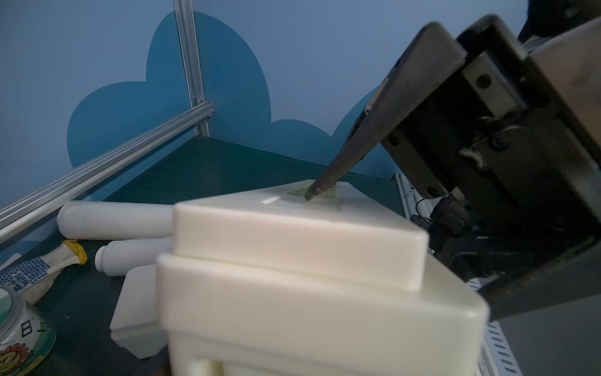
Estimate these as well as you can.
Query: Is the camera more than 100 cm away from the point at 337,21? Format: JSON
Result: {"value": false}
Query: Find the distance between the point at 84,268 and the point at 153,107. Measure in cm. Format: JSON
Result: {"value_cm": 39.1}
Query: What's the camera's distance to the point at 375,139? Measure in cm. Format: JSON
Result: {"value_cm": 7.5}
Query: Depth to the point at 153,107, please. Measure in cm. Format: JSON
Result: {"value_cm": 54.9}
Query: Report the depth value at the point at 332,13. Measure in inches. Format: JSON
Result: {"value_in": 20.4}
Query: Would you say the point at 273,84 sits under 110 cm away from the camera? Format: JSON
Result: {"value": true}
